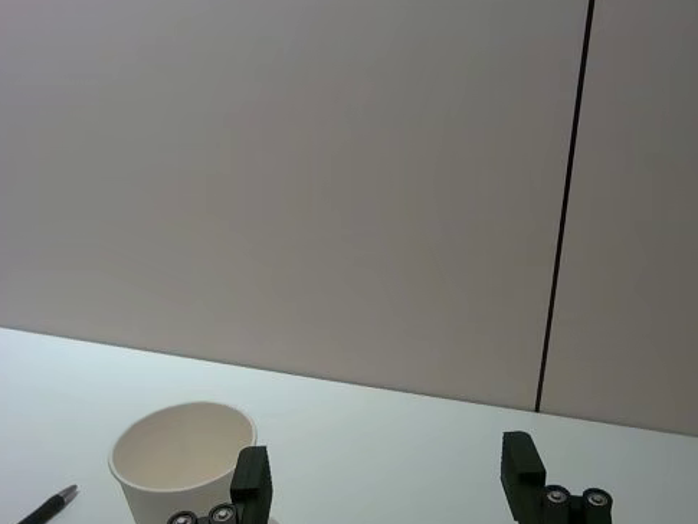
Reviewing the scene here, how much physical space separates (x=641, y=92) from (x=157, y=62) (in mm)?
434

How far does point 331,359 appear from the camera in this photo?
0.620 metres

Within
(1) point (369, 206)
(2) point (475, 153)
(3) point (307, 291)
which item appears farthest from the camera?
(3) point (307, 291)

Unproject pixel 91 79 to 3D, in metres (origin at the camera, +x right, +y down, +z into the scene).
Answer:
(-0.261, -0.184, 0.593)

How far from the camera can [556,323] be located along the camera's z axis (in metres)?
0.518

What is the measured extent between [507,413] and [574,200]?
22.3cm

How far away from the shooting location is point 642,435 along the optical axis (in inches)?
20.33

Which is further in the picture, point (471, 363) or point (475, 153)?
point (471, 363)

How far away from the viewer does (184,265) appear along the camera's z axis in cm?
64.2

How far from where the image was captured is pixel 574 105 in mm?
450

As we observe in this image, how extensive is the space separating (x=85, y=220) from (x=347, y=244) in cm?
31.9

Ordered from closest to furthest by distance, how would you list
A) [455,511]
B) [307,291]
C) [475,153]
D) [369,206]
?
[455,511] → [475,153] → [369,206] → [307,291]

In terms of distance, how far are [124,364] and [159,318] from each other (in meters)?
0.065

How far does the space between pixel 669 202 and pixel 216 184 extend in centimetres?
42.1

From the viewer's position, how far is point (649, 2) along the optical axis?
16.07 inches

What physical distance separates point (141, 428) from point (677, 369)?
0.450 metres

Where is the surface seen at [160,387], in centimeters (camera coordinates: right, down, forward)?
(-20.6, 13.9, 62.3)

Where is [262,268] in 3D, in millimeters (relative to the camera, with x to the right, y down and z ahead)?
(-91, 8, 609)

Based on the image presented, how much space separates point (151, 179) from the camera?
2.017 ft

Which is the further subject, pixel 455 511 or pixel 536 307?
pixel 536 307

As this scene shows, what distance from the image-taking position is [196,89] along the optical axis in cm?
56.0

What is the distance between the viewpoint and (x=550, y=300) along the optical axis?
515mm

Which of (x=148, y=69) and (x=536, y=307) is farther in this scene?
(x=148, y=69)
